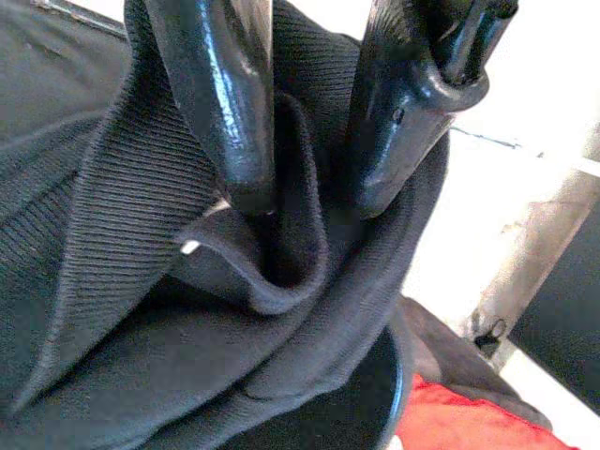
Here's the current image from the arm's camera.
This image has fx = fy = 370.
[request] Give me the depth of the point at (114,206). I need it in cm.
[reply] Roughly 7.6 centimeters from the viewpoint.
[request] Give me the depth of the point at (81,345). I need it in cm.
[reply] Roughly 8.4 centimeters from the viewpoint.
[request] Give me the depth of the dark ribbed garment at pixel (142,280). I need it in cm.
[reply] Roughly 8.3 centimeters from the viewpoint.
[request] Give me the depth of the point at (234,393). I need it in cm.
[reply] Roughly 10.4 centimeters from the viewpoint.
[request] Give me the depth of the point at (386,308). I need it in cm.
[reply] Roughly 10.3 centimeters from the viewpoint.
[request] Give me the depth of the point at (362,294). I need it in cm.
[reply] Roughly 9.7 centimeters from the viewpoint.
